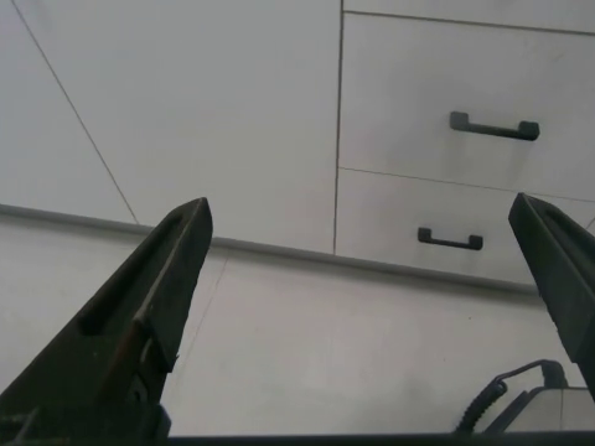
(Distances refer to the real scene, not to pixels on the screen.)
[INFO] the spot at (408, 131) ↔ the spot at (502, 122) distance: 10.1 centimetres
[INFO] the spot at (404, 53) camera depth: 39.5 centimetres
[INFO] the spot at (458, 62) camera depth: 38.8 centimetres
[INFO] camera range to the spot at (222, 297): 73.2 centimetres
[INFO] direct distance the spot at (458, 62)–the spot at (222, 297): 53.3 centimetres
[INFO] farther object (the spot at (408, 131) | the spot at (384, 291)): the spot at (384, 291)
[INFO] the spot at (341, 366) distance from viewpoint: 64.8 centimetres
